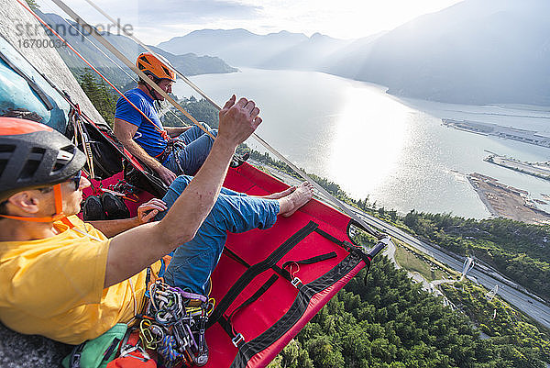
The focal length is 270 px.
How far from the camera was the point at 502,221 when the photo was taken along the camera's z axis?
3409 cm

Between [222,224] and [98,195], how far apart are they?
4.57ft

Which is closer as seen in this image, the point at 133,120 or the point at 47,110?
the point at 47,110

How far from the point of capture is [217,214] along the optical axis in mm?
1893

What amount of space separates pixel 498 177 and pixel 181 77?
57.8 meters

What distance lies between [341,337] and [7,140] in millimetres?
21332

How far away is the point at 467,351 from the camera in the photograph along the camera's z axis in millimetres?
19094

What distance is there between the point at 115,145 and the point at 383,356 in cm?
2158

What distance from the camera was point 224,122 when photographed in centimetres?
104

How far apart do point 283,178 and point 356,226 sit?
3592 centimetres

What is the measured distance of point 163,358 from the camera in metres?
1.45

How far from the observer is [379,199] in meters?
38.8

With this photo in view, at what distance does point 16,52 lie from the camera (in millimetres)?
2121

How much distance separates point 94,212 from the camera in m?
2.27

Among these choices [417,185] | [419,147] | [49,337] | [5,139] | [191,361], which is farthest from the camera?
[419,147]

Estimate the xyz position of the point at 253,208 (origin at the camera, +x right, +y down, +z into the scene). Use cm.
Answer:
(-16, 19, 204)

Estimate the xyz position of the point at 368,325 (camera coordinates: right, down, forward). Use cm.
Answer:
(690, 1037, 1994)

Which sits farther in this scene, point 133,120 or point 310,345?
point 310,345

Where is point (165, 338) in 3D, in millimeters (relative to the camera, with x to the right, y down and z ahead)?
(-578, 813, 1433)

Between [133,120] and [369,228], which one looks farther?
[133,120]

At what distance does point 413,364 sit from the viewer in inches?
691

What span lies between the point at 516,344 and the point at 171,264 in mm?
30086

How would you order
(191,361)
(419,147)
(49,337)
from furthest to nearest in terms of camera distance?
1. (419,147)
2. (191,361)
3. (49,337)
